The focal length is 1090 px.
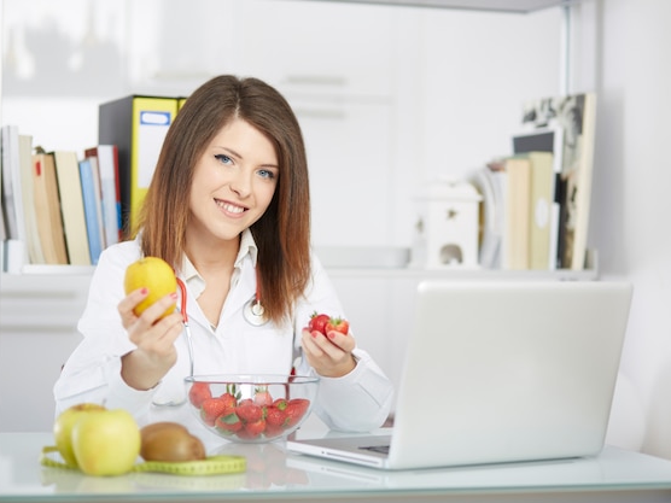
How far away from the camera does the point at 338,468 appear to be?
135cm

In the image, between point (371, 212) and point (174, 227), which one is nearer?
point (174, 227)

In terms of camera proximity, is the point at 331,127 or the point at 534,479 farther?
the point at 331,127

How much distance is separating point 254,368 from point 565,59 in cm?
124

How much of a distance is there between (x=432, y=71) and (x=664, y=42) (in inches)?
74.0

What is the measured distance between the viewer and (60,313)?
12.5 ft

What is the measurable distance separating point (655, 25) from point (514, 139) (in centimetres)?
58

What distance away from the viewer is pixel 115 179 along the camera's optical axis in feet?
7.71

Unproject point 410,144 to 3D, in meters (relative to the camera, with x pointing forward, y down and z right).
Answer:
(4.16, -0.41, 0.29)

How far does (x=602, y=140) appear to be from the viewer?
104 inches

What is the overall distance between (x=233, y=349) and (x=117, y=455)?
849 mm

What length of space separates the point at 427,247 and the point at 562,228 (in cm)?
33

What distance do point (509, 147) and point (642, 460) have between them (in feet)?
9.26

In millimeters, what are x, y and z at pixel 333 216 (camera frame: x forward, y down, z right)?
(4090, -131, -7)

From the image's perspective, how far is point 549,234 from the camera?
2.68 m

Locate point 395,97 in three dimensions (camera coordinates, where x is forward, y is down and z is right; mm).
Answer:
(4144, -584, 226)

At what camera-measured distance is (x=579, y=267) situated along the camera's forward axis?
263cm

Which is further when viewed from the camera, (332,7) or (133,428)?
(332,7)

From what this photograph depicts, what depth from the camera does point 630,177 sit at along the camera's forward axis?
2.50 meters

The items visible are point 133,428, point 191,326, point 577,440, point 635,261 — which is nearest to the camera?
point 133,428

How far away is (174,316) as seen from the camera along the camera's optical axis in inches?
56.4

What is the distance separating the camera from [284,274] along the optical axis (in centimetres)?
215

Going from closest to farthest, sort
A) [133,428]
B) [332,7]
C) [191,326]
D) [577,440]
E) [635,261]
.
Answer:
1. [133,428]
2. [577,440]
3. [191,326]
4. [635,261]
5. [332,7]
